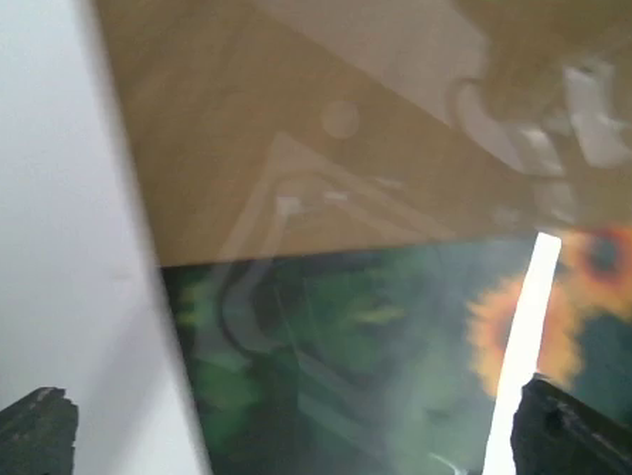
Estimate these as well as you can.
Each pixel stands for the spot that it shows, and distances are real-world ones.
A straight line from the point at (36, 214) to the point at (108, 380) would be 6 cm long.
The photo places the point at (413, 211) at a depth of 21 cm.
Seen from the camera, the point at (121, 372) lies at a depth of 17 cm.
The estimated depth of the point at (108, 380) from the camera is 17 cm.
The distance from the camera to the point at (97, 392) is 17 cm.
